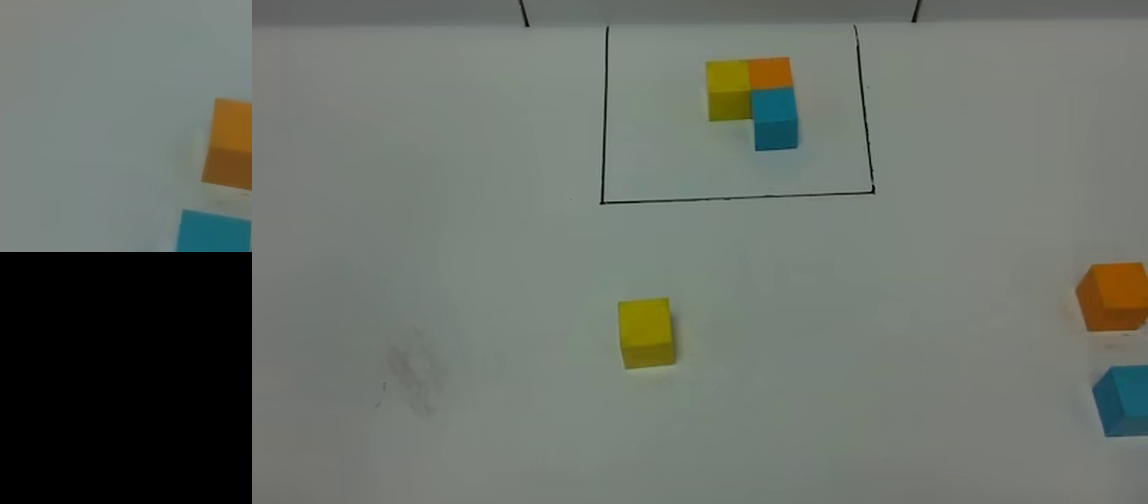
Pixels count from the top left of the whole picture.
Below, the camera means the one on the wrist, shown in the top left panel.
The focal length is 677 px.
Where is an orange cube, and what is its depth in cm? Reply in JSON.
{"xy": [242, 142], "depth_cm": 41.1}
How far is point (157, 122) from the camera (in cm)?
46.0
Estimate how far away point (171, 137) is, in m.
0.453
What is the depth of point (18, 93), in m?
0.460
